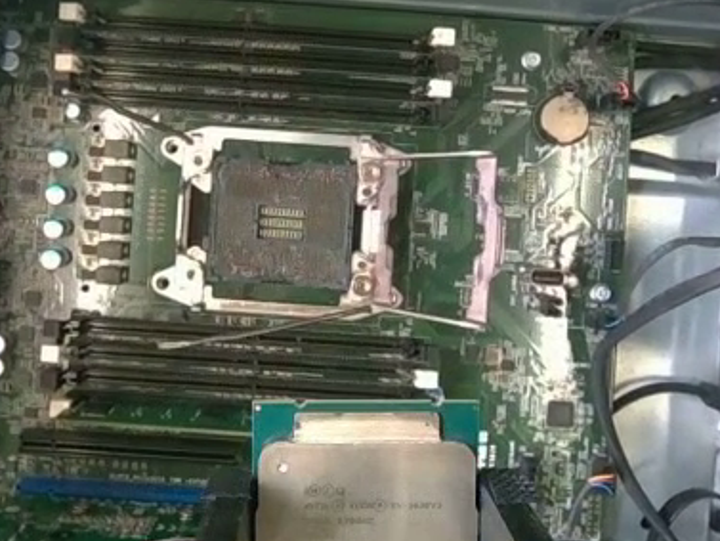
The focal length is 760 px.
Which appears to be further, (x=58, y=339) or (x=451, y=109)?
(x=451, y=109)

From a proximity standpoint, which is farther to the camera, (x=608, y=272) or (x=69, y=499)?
(x=608, y=272)

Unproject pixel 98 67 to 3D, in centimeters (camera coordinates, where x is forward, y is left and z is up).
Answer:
(29.7, 10.7, 8.2)

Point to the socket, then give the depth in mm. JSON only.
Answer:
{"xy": [281, 220], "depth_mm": 310}

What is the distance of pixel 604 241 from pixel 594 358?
0.049 m

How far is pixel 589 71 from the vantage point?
0.316 metres

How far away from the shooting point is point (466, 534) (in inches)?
5.91

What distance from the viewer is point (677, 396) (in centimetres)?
34.2

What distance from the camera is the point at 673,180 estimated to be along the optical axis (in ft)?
1.104

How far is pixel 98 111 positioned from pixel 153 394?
4.70 inches

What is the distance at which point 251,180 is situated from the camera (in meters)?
0.308

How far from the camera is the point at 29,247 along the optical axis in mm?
307

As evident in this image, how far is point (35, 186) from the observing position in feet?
1.002

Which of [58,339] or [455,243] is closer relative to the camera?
[58,339]

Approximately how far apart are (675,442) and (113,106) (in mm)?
282

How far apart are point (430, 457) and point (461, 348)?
17.6cm

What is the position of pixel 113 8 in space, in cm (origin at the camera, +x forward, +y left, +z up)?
(30.0, 10.2, 10.8)

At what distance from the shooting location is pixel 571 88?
1.015ft
